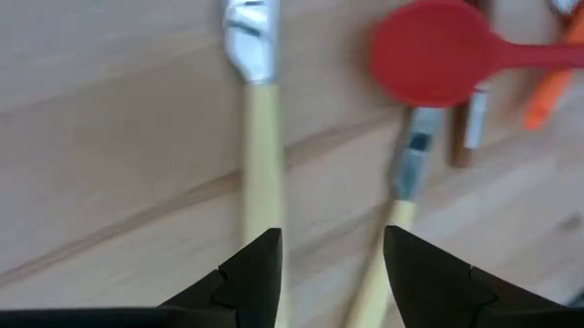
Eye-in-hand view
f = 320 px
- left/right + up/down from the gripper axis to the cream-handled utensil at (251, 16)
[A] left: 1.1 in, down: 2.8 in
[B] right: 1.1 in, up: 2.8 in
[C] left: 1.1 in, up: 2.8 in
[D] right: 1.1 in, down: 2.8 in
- C
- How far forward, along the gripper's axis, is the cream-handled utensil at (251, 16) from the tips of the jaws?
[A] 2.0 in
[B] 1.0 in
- B
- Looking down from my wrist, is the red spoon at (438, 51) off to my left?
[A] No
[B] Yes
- A
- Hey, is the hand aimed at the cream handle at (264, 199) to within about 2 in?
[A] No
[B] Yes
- B
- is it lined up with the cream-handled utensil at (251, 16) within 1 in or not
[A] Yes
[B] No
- B
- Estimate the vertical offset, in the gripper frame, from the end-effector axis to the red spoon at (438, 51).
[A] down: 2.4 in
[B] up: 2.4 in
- B
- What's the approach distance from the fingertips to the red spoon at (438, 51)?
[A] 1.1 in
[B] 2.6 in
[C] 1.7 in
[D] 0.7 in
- C
